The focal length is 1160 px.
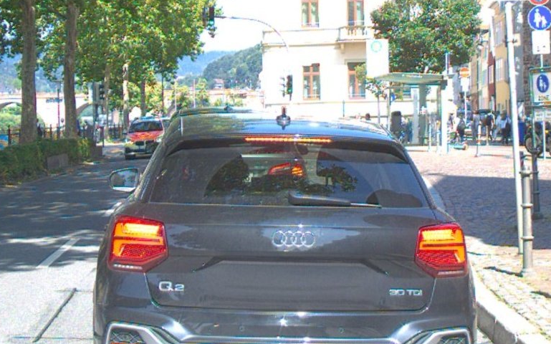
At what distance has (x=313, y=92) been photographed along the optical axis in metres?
69.1

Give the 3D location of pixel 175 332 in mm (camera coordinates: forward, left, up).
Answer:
(4927, 426, -649)

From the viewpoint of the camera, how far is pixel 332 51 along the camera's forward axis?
68.7m

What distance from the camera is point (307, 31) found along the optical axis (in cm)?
6881

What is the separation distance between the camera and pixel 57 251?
42.4ft

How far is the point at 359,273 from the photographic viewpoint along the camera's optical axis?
5.10 metres

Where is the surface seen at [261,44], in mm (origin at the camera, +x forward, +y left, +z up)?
(69242, 863, 7309)

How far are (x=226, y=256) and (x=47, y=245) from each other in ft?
30.6

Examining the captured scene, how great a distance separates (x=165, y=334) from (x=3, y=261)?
311 inches

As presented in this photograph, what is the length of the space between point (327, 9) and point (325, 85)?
4.31m

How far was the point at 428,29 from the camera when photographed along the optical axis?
4299 centimetres

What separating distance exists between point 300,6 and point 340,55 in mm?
3720

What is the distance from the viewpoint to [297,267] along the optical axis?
5.03 metres

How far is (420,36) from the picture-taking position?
42.4 m

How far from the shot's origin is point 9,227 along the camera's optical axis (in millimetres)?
16721

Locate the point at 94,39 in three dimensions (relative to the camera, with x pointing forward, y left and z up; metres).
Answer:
(69.61, 10.99, 7.66)
